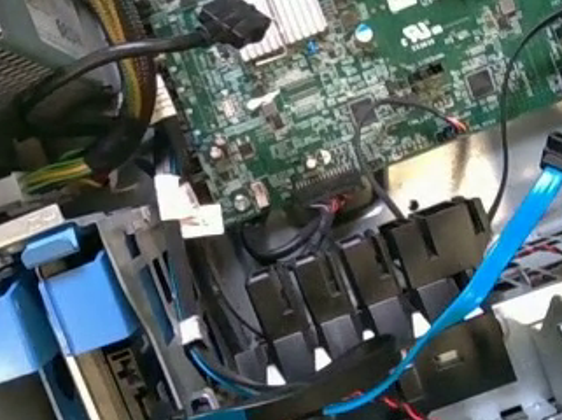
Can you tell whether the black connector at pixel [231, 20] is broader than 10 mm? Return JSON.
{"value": true}
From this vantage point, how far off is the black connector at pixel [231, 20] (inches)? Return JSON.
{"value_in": 10.8}
